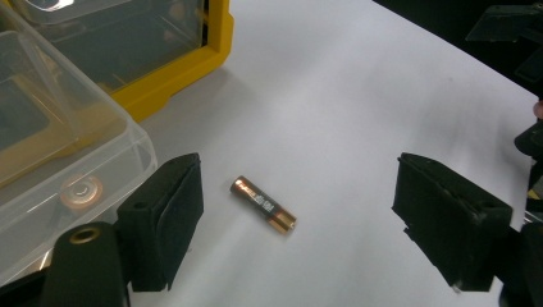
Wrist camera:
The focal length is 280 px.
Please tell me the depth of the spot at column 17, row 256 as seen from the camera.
3.0 inches
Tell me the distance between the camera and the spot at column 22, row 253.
3.1 inches
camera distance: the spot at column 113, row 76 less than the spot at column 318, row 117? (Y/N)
Y
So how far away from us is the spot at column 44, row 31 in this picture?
5.2 inches
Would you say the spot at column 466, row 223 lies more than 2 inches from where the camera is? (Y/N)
Y
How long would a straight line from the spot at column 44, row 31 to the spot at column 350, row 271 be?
8.7 inches
